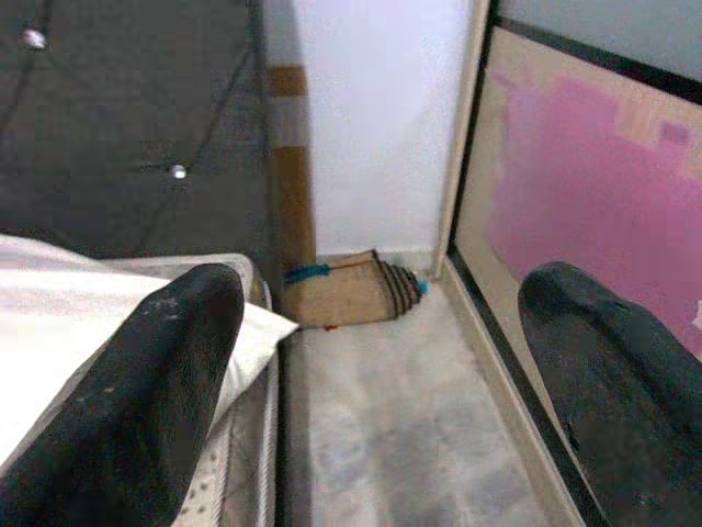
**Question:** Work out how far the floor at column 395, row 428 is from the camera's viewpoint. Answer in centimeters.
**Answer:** 90.3 cm.

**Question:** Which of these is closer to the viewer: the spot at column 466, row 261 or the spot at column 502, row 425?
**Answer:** The spot at column 502, row 425.

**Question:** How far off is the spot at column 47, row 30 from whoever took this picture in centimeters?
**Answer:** 55.9 cm.

